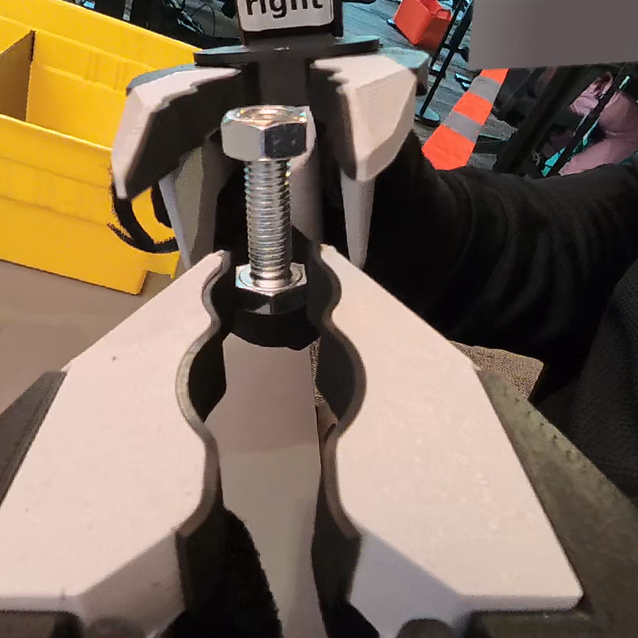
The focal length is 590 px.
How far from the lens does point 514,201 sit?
336 millimetres

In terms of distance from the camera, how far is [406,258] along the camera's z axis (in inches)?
12.35

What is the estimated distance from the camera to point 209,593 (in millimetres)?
248

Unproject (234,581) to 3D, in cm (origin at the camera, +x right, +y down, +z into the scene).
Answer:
(-4.0, 11.9, 26.6)

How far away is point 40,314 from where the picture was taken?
0.339 meters

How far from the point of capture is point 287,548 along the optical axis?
11.46 inches

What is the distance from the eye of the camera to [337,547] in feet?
0.244

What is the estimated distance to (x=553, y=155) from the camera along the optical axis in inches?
109.24

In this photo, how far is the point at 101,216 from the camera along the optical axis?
0.333m

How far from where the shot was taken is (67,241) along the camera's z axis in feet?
1.135

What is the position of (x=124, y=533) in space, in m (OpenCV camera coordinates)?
(-0.023, 0.025, 0.068)
